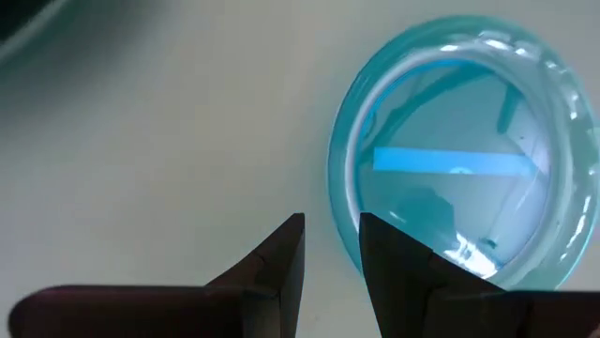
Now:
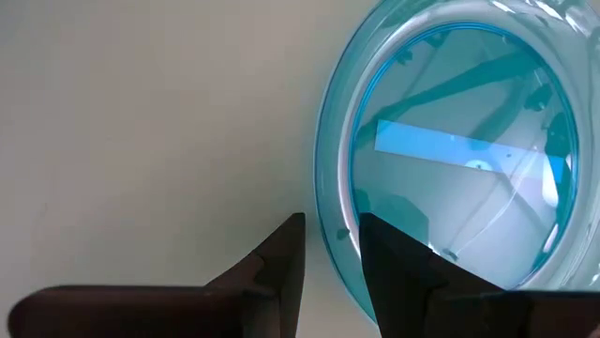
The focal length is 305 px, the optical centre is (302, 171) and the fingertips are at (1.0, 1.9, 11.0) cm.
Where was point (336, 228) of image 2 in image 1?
[347, 225]
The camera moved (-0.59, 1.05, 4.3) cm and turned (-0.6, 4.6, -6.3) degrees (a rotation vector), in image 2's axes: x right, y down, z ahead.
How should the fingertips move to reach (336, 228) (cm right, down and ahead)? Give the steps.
Same point in image 1: (347, 225)
Lens distortion: small
Without the rotation = (347, 225) rotated by (0.6, -4.6, 6.3) degrees = (316, 225)
Disparity in x = 316 − 336 = -20 px
Pixels from centre = 316 − 302 = 14 px
Depth = (focal length × move right − pixels from centre × move ahead) ÷ disparity = (305 × (-0.59) − 14 × 4.3) ÷ (-20) = (-179.95 − 60.2) ÷ (-20) = -240.15 ÷ (-20) = 12.0 cm
Right of the camera = (x − centre x) × depth ÷ focal length = (336 − 302) × 12.0 ÷ 305 = 1.3 cm
Down from the camera = (y − centre y) × depth ÷ focal length = (228 − 171) × 12.0 ÷ 305 = 2.2 cm
Offset = (right, down, depth) − fingertips = (1.3, 2.2, 12.0) − (1.0, 1.9, 11.0) = (0.3, 0.3, 1.0) cm
Is that point where the fingertips would close? maybe
